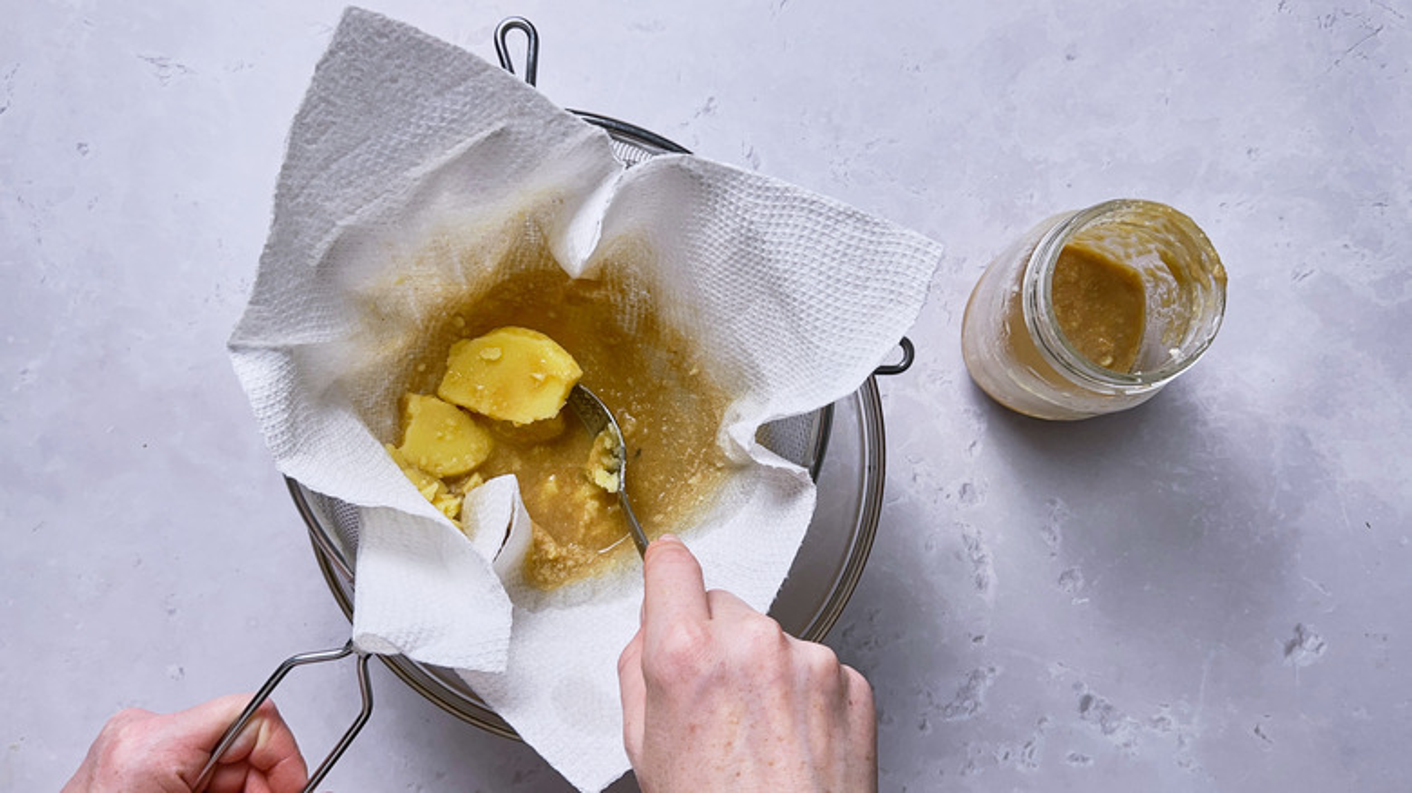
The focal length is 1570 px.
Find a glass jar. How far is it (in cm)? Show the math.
Location: (1094, 310)
Edge pixels: (967, 368), (1215, 254)
Span in pixels = sqrt((1215 - 967)^2 + (368 - 254)^2) = 273 px
Actual span ≈ 10.4 cm
Depth = focal length * actual span / span in pixels = 1570 * 10.4 / 273 = 59.8 cm
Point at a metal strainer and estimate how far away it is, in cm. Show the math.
Location: (786, 440)
Edge pixels: (194, 788), (911, 359)
Span in pixels = sqrt((911 - 194)^2 + (788 - 359)^2) = 836 px
Actual span ≈ 31.9 cm
Depth = focal length * actual span / span in pixels = 1570 * 31.9 / 836 = 59.9 cm
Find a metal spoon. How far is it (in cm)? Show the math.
Location: (598, 426)
Edge pixels: (580, 384), (645, 554)
Span in pixels = sqrt((645 - 580)^2 + (554 - 384)^2) = 182 px
Actual span ≈ 7.0 cm
Depth = focal length * actual span / span in pixels = 1570 * 7.0 / 182 = 60.4 cm
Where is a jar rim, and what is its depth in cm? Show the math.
Location: (1050, 323)
Edge pixels: (1021, 296), (1224, 308)
Span in pixels = sqrt((1224 - 1021)^2 + (308 - 296)^2) = 203 px
Actual span ≈ 7.4 cm
Depth = focal length * actual span / span in pixels = 1570 * 7.4 / 203 = 57.2 cm
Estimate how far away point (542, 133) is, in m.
0.548
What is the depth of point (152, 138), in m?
0.627
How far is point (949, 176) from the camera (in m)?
0.637
